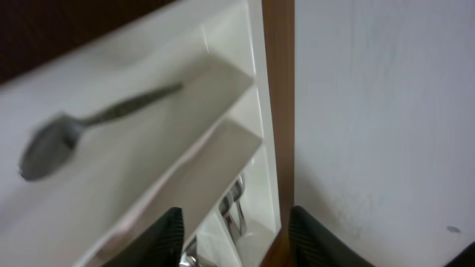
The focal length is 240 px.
What does the arm have to do, in the gripper's frame, to bring its fingertips to the thin metal utensil at (x=55, y=140), in millimeters?
108 left, 7 up, 54 forward
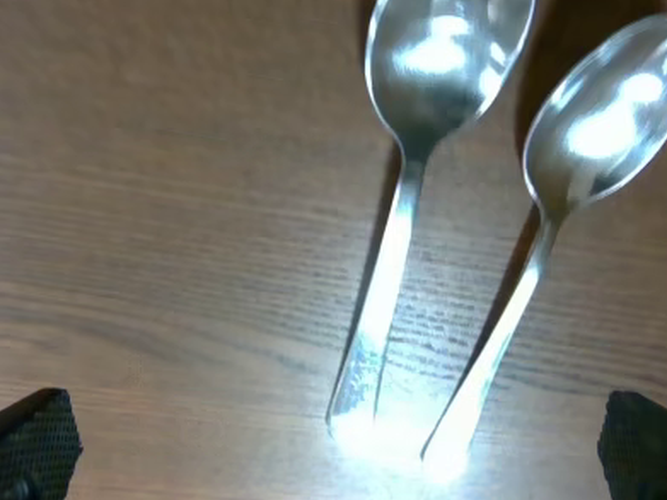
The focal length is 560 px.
What does the arm have to do, in the gripper's frame, to bring its fingertips to the spoon at (x=616, y=104), in millimeters?
77 right, 36 up, 77 forward
